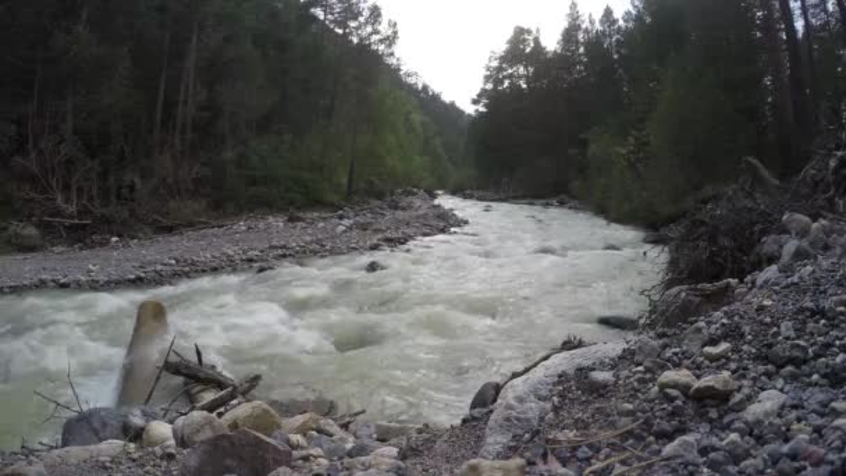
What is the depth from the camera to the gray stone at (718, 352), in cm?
293.6
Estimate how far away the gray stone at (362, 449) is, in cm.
343.9
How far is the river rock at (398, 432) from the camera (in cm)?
418.8
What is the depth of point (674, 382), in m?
2.684
